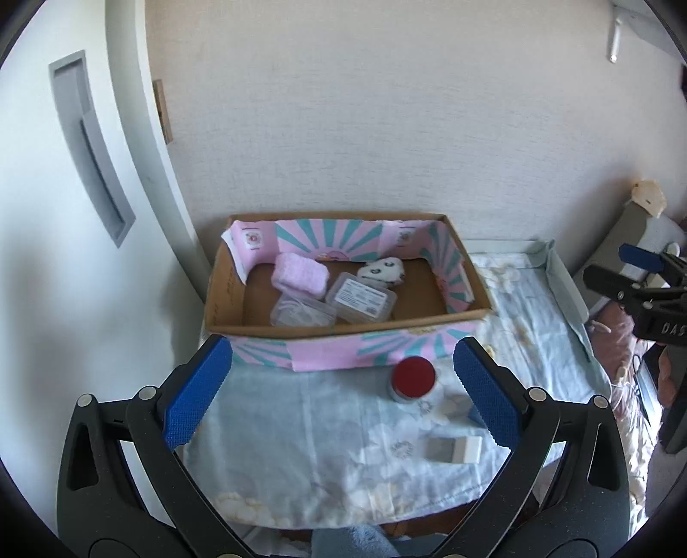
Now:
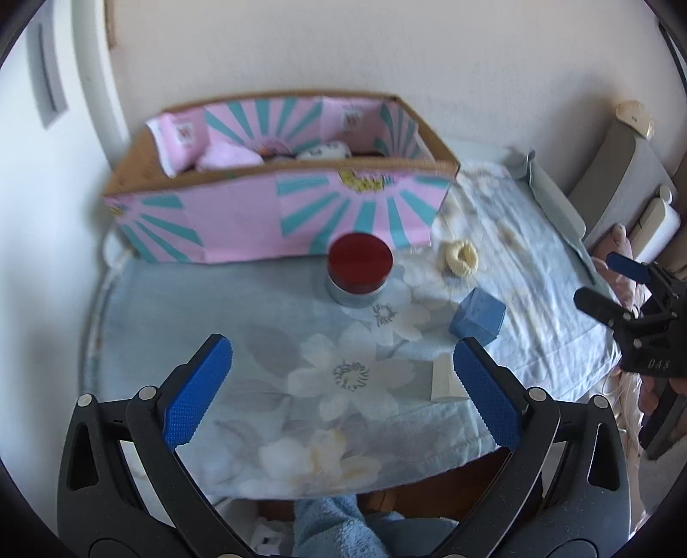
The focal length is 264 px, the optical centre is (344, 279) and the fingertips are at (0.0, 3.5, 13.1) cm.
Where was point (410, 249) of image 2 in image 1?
[446, 357]
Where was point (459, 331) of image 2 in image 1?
[474, 417]
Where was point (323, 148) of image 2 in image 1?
[381, 267]
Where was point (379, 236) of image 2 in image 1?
[426, 356]
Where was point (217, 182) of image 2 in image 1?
[318, 335]
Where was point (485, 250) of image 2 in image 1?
[501, 348]
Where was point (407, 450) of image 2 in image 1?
[434, 493]
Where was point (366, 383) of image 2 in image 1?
[411, 454]
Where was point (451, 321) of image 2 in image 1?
[469, 410]
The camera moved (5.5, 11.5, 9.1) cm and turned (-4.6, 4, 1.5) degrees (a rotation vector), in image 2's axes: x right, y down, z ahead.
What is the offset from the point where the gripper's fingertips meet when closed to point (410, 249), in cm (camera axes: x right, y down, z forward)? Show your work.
In image 1: (446, 357)
Lens distortion: too large to triangulate
Depth ≈ 30.0 cm
Right of the camera = (x - centre x) * depth / focal length = (410 - 344) * 30.0 / 264 = 7.5 cm
Down from the camera = (y - centre y) * depth / focal length = (249 - 279) * 30.0 / 264 = -3.4 cm
Offset = (right, down, depth) - fingertips = (7.5, -3.4, 30.0) - (0.0, 3.5, 13.1) = (7.5, -6.9, 16.9) cm
Between the fingers? no
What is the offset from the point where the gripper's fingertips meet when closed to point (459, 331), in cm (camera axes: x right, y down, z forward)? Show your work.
In image 1: (474, 417)
Lens distortion: too large to triangulate
Depth ≈ 23.6 cm
Right of the camera ≈ 11.1 cm
Down from the camera ≈ 5.1 cm
Offset = (right, down, depth) - fingertips = (11.1, 5.1, 23.6) - (0.0, 3.5, 13.1) = (11.1, 1.6, 10.5) cm
Between the fingers? no
